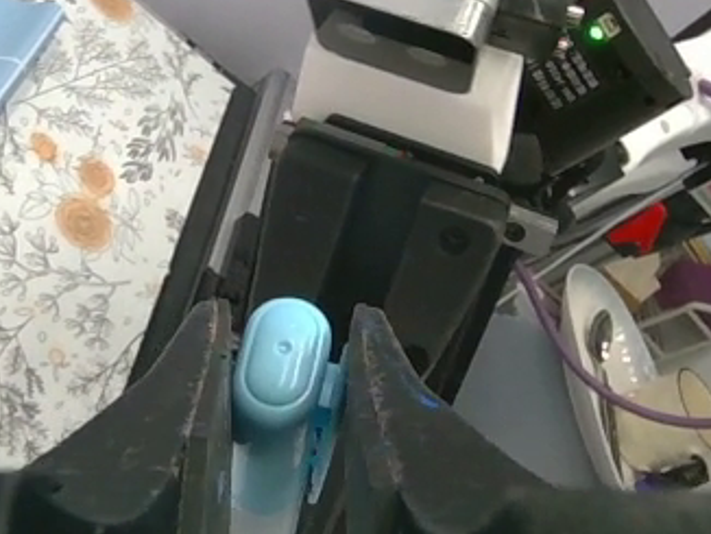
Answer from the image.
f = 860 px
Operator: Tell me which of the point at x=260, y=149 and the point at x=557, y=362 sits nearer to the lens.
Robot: the point at x=260, y=149
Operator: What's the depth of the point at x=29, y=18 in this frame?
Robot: about 55.1 cm
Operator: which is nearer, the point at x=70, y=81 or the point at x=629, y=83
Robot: the point at x=629, y=83
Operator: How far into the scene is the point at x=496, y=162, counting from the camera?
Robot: about 23.0 cm
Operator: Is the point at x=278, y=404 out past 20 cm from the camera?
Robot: no
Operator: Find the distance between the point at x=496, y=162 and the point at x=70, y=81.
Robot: about 42.9 cm
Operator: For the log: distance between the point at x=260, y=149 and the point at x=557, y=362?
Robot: about 40.2 cm
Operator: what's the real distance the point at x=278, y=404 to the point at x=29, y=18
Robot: about 50.7 cm
